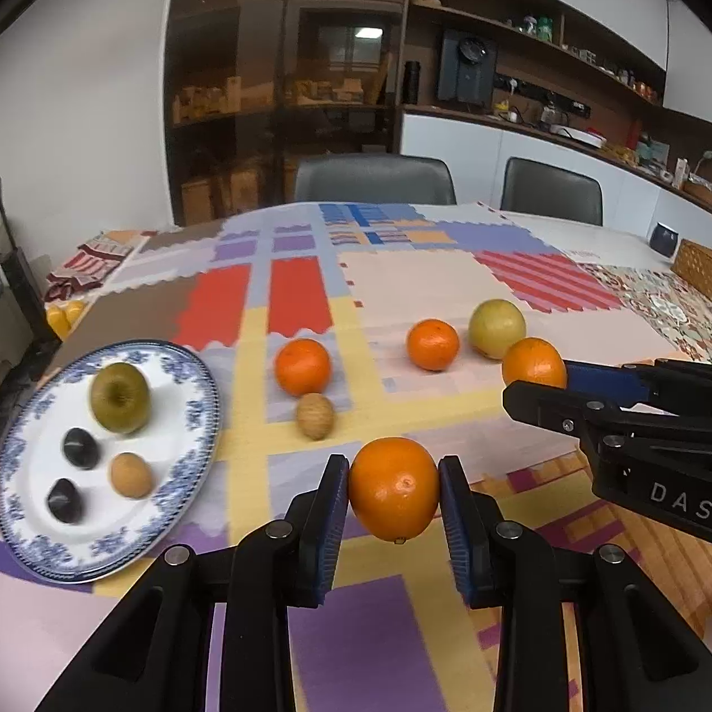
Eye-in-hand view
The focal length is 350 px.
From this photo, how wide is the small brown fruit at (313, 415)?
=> 2.4 cm
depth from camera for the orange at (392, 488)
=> 10.5 cm
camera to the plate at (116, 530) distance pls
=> 13.5 cm
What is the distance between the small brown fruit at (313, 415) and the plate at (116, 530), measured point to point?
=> 14.3 cm
